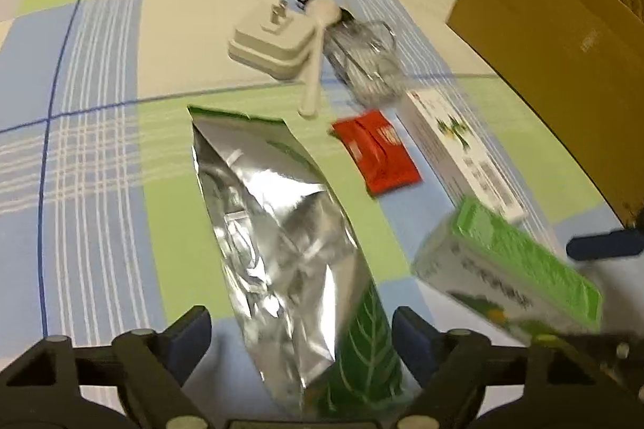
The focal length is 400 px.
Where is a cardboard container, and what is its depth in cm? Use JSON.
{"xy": [619, 100], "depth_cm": 26.1}
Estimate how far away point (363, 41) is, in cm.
32.0
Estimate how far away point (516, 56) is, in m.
0.346
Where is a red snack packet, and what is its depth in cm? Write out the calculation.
Pixel: (372, 141)
Edges: (356, 117), (397, 187)
Apparent size = √((397 - 356)² + (187 - 117)²) = 81 px
Real size ≈ 5.8 cm
Distance = focal length · real size / apparent size = 400 · 5.8 / 81 = 28.6 cm
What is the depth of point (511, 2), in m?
0.317
